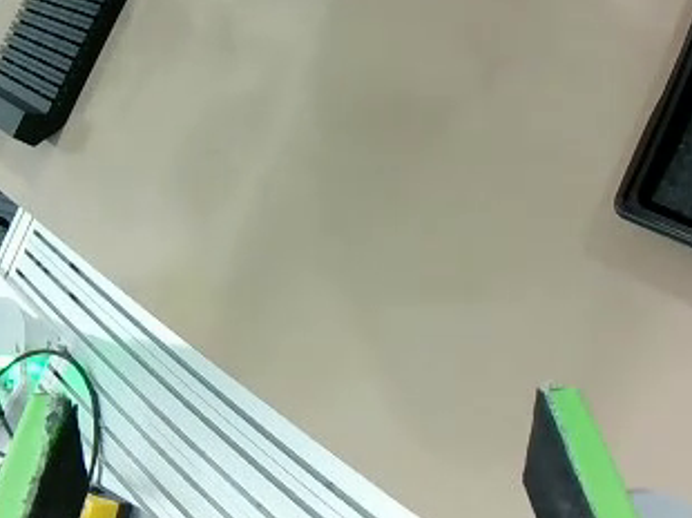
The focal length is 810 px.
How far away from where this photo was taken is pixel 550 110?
0.479 metres

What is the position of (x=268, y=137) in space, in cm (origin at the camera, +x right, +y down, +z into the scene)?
(-5.8, -9.3, 60.9)

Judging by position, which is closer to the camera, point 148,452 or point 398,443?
point 398,443

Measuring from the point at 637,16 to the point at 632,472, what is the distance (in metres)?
0.265

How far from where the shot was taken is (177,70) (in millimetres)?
694

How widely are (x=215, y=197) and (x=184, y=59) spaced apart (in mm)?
151

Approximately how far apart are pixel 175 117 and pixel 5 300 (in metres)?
0.458

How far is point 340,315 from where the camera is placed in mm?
534

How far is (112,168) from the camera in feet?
2.343

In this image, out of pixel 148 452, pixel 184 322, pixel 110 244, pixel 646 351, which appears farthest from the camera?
pixel 148 452

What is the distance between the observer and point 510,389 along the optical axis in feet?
1.487

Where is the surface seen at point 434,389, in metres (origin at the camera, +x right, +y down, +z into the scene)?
(0.053, 0.079, 0.481)

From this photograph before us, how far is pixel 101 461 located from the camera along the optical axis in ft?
2.811

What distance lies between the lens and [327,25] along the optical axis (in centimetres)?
60.2

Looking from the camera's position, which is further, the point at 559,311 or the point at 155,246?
the point at 155,246

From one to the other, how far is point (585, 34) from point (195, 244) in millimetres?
334

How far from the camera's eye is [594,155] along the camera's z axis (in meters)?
0.455

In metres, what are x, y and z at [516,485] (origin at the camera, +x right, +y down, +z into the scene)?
(0.097, 0.128, 0.437)

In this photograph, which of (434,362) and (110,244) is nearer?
(434,362)

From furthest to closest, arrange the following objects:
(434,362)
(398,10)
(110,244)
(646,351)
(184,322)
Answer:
1. (110,244)
2. (184,322)
3. (398,10)
4. (434,362)
5. (646,351)

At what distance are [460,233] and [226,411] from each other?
374mm

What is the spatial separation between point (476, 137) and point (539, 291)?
0.110 m

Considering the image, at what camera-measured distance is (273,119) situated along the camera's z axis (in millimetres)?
609
